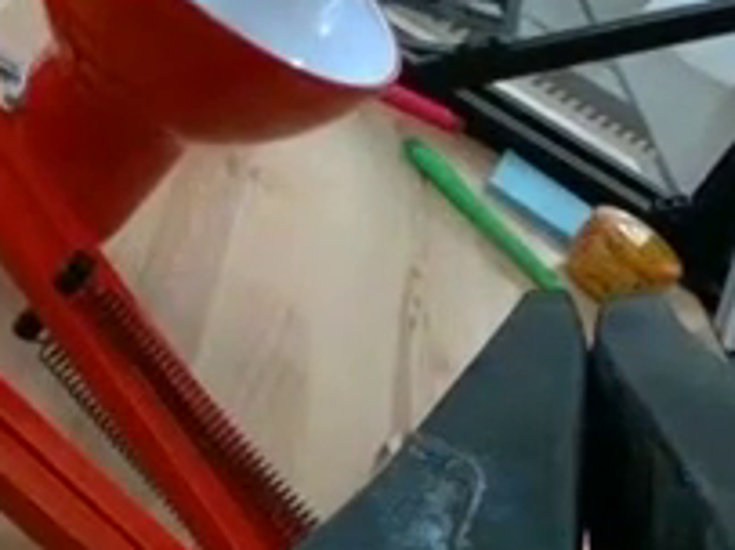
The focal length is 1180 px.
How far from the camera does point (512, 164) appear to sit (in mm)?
747

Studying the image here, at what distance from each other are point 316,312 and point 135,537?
198 mm

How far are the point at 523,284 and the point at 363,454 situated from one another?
0.225 meters

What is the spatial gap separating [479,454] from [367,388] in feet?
1.276

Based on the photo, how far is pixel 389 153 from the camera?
662 millimetres

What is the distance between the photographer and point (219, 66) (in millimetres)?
315

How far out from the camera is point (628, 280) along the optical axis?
66.0 cm

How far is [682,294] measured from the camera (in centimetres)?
75.0

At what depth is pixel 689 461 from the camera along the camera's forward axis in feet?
0.232

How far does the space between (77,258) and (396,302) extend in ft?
0.704

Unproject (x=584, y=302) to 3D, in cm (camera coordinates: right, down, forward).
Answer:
(12.3, 1.5, 65.3)

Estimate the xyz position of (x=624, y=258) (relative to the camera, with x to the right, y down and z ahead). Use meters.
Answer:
(0.146, -0.010, 0.656)

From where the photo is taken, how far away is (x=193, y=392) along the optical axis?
1.096ft

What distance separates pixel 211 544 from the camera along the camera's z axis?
30.9 cm

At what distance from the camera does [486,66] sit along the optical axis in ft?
2.455

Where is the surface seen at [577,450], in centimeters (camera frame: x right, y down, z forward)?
(1.4, 1.2, 7.9)
